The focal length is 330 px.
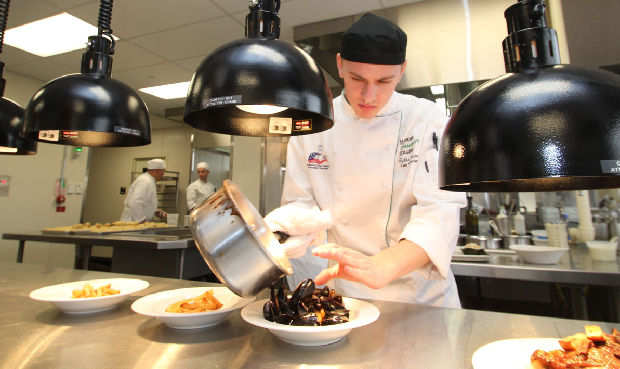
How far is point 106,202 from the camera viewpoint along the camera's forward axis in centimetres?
739

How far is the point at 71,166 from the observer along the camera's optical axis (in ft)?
16.7

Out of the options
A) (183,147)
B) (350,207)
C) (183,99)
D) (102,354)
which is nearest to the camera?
(102,354)

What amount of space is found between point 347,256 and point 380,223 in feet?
1.92

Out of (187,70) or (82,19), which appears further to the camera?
(187,70)

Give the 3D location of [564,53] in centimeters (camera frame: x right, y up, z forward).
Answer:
(182, 94, 236)

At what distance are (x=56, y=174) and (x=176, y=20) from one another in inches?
137

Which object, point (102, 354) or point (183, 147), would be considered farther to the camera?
point (183, 147)

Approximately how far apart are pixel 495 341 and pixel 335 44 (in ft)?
8.98

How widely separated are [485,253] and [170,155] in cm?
641

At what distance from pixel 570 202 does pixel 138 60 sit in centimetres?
473

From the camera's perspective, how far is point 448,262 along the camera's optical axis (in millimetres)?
1111

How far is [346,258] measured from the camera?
0.85 meters

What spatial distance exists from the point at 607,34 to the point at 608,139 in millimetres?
2566

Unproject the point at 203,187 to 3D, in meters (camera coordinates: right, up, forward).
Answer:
(-1.92, -0.06, 5.93)

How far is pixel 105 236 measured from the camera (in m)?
2.92

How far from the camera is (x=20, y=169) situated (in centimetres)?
449

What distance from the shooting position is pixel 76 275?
1.43 m

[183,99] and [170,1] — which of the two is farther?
[183,99]

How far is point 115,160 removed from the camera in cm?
744

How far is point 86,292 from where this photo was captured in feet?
3.06

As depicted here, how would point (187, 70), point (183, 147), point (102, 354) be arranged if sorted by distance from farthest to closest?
point (183, 147) > point (187, 70) > point (102, 354)

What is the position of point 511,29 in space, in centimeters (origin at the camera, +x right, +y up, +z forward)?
(30, 23, 49)
